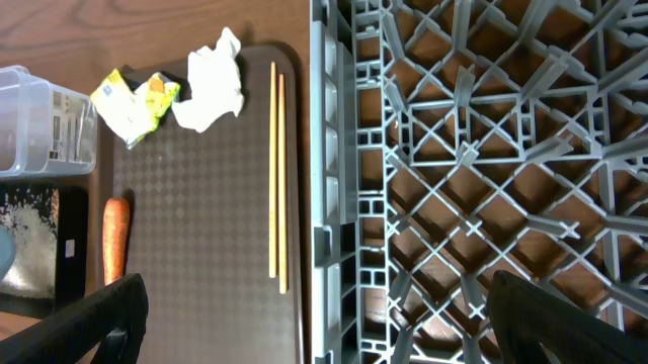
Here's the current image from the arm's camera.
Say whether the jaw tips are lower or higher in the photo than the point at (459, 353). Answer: Higher.
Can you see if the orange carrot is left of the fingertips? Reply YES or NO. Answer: YES.
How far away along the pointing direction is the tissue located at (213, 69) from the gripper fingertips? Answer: 0.319 m.
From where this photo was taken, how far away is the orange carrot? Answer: 0.419 m.
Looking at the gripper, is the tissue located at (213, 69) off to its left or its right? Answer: Left.
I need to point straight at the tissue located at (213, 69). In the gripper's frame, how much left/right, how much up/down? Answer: 0.125 m to the left; 0.032 m up.
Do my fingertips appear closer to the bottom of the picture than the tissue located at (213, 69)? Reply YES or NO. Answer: YES.
